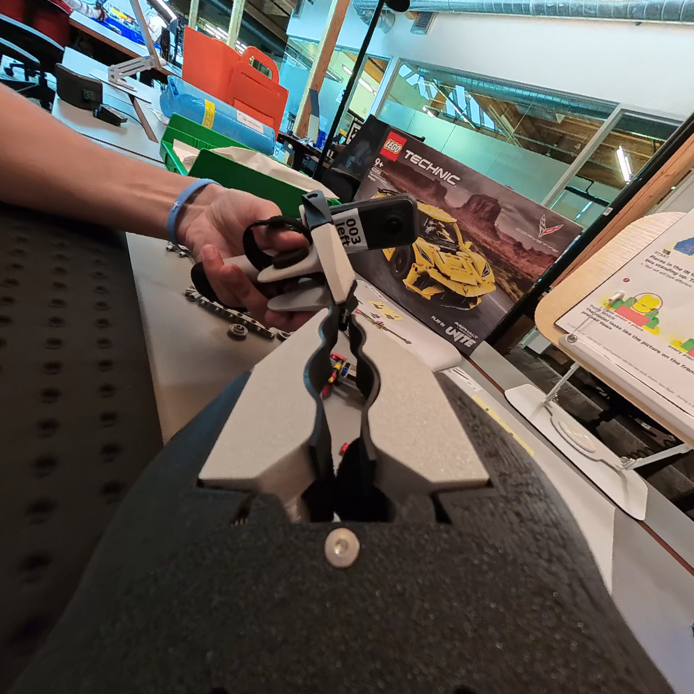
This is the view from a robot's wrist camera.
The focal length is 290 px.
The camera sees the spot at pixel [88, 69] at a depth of 98.5 cm.
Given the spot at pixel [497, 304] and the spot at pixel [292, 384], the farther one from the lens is the spot at pixel [497, 304].
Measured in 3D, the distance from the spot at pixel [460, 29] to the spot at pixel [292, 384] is 602.8 cm.
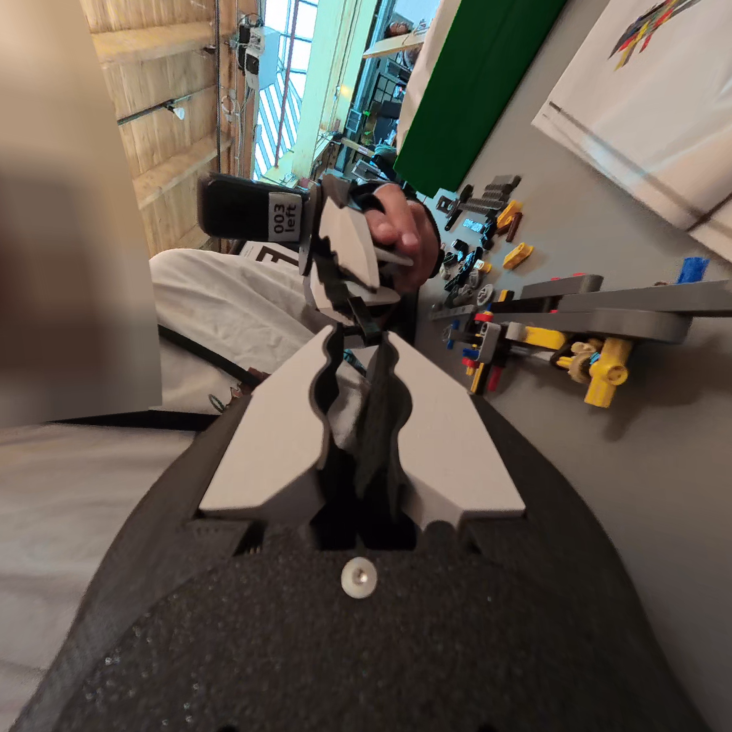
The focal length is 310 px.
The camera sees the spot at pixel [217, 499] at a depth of 6.6 cm.
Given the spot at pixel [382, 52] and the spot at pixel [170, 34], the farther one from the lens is the spot at pixel [170, 34].
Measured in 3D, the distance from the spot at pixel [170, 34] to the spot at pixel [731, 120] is 502.9 cm.
